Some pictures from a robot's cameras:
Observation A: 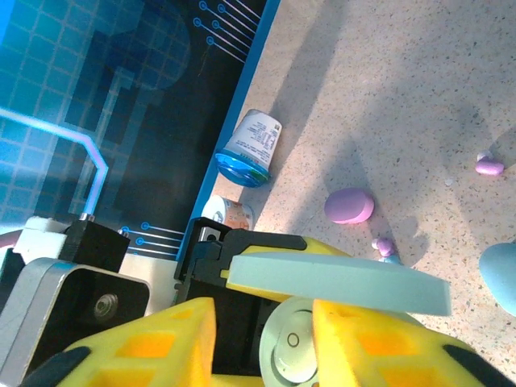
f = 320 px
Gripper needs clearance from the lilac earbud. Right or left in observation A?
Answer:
left
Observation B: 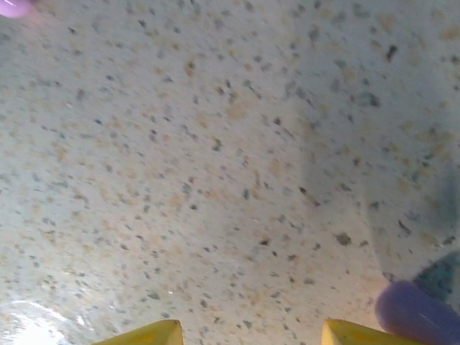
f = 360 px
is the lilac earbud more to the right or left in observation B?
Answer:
left
